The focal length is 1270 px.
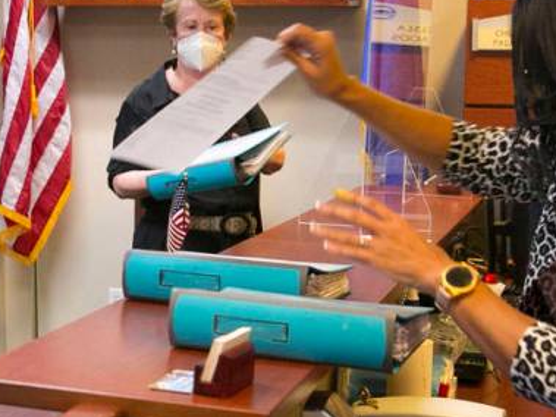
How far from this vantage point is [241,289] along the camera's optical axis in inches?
76.5

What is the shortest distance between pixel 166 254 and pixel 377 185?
1933mm

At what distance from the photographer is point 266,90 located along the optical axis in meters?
1.78

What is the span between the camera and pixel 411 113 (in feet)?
6.45

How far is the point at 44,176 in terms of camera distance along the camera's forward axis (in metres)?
5.55

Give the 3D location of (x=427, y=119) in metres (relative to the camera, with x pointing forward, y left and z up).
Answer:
(1.96, -0.22, 0.13)

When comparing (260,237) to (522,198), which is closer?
(522,198)

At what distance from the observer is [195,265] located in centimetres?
205

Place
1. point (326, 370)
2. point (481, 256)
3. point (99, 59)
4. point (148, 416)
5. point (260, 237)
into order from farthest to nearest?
point (99, 59) > point (481, 256) > point (260, 237) > point (326, 370) > point (148, 416)

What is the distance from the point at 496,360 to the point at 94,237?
4.47 m

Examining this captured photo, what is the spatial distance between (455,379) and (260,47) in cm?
151

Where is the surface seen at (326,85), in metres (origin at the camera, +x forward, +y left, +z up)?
(1.93, -0.07, 0.18)

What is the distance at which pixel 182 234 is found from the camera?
11.8ft

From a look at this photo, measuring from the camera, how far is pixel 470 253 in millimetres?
4601

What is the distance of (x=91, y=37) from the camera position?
5.62m

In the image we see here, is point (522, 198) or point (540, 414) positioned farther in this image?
point (540, 414)

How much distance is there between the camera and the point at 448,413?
217 cm

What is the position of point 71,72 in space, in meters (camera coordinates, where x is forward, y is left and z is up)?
(5.69, 0.93, 0.61)

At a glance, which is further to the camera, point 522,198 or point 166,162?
point 522,198

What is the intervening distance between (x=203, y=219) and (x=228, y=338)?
2272mm

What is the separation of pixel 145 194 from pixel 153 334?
1938 millimetres

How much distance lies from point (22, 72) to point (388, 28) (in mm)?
1669

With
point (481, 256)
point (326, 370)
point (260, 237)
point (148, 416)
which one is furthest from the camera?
point (481, 256)
